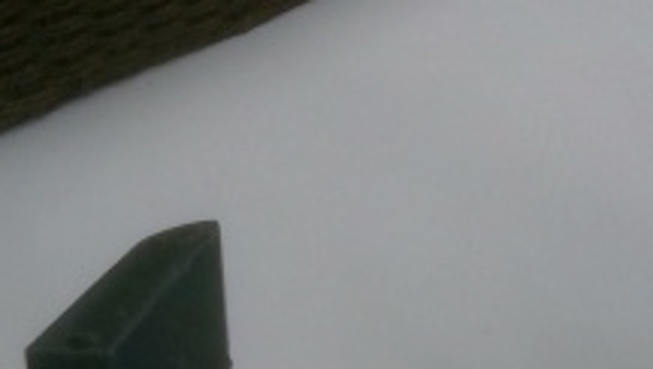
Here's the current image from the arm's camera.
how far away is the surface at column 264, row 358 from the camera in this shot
23.3 cm
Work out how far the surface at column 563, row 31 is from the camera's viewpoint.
38.3 cm
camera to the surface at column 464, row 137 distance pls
31.6 cm
